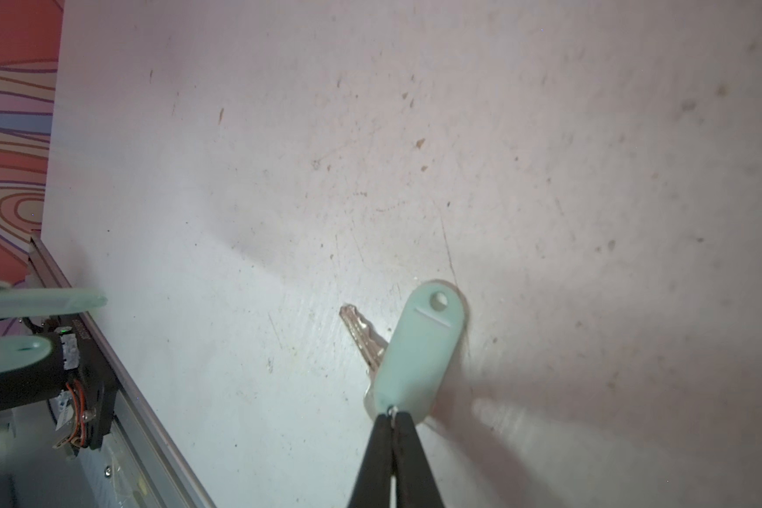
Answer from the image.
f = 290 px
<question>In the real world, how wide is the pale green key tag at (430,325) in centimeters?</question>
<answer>about 2.2 cm</answer>
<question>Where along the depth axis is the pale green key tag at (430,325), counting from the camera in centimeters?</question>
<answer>about 10.4 cm</answer>
